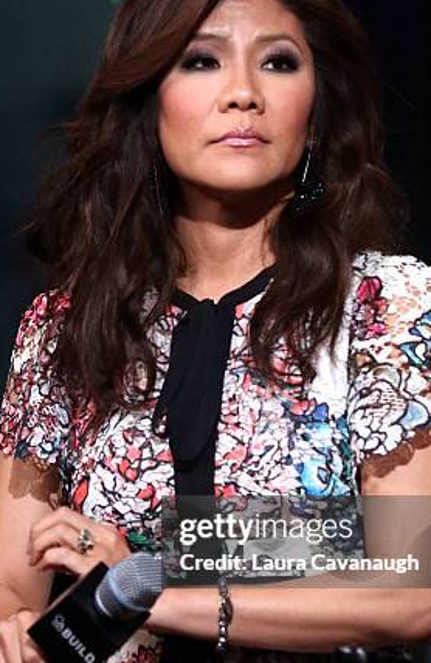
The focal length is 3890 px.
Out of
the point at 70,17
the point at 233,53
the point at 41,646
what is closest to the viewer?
the point at 41,646

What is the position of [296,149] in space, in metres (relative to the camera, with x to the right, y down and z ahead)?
(0.12, -0.27, 5.78)

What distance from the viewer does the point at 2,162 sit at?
8353 mm

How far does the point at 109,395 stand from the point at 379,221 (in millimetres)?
514

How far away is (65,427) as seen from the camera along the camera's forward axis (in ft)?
19.4

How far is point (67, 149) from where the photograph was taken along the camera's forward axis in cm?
632

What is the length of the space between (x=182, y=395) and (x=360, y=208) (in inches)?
19.1

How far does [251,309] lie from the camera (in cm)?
573

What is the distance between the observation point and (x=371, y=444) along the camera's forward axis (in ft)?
17.5

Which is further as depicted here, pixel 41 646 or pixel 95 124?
pixel 95 124

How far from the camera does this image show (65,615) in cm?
452

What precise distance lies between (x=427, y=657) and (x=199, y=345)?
1902 millimetres

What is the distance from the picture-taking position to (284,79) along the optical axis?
5786 millimetres

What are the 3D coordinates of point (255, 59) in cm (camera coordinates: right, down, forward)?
(6, -40, 576)

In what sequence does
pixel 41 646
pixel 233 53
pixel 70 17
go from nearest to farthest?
pixel 41 646 → pixel 233 53 → pixel 70 17

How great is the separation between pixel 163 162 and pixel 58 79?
2209 mm

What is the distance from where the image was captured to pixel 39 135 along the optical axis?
803cm

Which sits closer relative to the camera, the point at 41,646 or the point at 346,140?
the point at 41,646

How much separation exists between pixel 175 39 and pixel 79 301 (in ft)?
1.59

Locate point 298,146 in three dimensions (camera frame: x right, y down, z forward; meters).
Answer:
(0.12, -0.27, 5.78)

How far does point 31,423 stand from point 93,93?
1.79 feet

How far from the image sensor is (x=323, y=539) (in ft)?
17.8
